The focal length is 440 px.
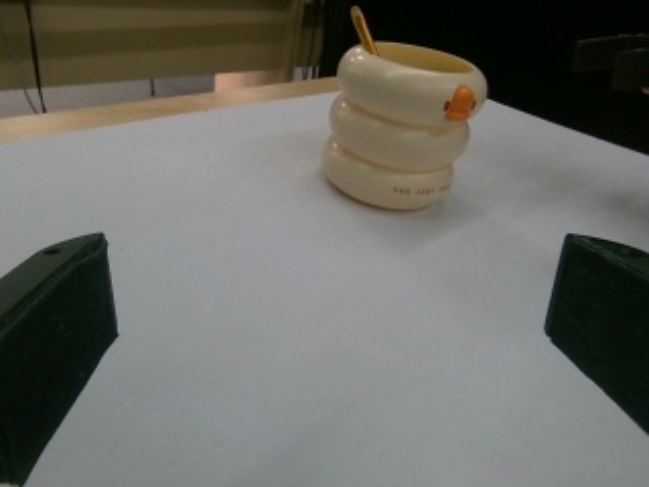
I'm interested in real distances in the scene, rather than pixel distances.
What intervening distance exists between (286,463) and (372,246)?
157 mm

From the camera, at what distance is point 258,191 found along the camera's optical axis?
1.057 feet

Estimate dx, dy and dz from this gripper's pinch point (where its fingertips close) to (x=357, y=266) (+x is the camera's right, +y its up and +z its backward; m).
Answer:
(0.020, -0.012, -0.159)

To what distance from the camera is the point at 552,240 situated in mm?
341

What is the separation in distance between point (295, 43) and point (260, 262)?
1.880 m

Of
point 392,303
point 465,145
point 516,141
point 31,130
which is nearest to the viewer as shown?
point 392,303

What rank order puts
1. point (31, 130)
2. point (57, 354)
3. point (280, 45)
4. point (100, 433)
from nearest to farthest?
point (57, 354) → point (100, 433) → point (31, 130) → point (280, 45)

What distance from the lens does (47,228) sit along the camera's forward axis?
0.244 meters

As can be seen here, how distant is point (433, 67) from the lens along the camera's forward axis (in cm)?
33.8

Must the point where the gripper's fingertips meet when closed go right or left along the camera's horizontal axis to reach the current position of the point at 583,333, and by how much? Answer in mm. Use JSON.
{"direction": "right", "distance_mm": 51}

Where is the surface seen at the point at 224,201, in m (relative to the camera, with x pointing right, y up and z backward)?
(-0.071, 0.029, -0.303)

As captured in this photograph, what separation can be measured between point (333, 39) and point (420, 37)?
421mm

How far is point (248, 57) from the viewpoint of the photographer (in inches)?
72.30

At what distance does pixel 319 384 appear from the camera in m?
0.195

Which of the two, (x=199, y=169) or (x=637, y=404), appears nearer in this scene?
(x=637, y=404)

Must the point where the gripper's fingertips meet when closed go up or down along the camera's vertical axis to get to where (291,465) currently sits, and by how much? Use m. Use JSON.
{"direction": "down", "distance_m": 0.081}

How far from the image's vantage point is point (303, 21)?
1865 mm

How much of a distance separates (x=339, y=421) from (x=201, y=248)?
0.424 feet

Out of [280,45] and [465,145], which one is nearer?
[465,145]

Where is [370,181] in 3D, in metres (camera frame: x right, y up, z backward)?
(0.031, 0.044, -0.315)

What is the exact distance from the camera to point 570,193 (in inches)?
16.35

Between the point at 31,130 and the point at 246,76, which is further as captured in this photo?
the point at 246,76

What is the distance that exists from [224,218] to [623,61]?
29.8cm

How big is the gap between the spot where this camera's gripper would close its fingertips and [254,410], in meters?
0.098

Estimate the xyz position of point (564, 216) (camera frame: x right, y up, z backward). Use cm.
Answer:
(19.5, 2.2, -37.8)

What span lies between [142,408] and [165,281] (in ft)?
0.250

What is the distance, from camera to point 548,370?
9.07 inches
